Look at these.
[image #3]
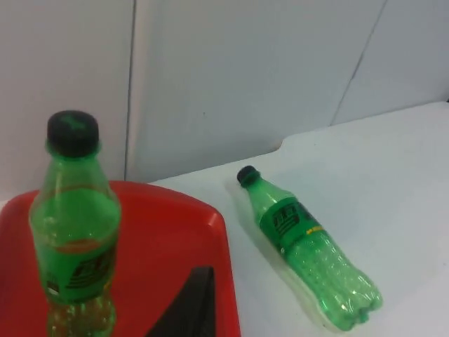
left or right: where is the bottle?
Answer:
Right.
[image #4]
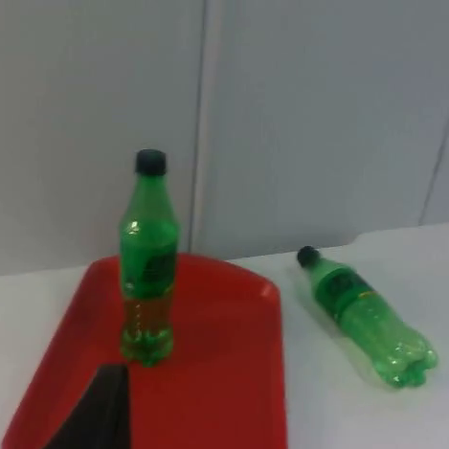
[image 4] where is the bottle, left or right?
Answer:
Right.
